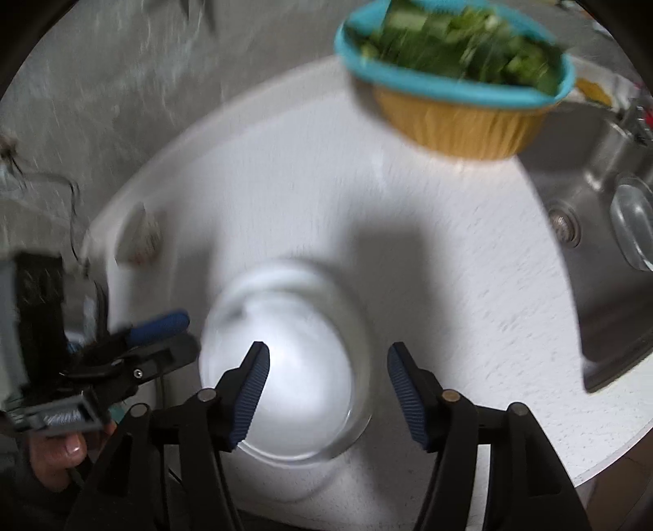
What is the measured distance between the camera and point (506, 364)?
177mm

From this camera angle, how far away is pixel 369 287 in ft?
0.79

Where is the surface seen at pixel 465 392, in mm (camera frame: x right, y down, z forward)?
(127, 102, 186)

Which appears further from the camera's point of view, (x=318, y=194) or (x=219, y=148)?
(x=219, y=148)

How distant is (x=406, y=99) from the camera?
7.41 inches

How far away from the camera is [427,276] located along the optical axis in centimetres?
22.2

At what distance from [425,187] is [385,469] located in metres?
0.30

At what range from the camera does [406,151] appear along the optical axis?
0.26 meters

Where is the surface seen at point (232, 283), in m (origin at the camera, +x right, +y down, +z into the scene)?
(-0.119, 0.003, 0.301)

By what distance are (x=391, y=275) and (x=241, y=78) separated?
40.6 cm

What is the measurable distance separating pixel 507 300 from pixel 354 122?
0.963 feet

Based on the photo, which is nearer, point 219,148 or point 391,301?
point 391,301

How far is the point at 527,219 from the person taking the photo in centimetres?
19.4

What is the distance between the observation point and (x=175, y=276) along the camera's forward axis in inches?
13.80

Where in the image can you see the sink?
(600,245)

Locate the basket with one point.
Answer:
(461, 126)

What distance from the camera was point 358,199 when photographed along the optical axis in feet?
0.88

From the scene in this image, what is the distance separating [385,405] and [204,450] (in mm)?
194

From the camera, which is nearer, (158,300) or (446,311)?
(446,311)
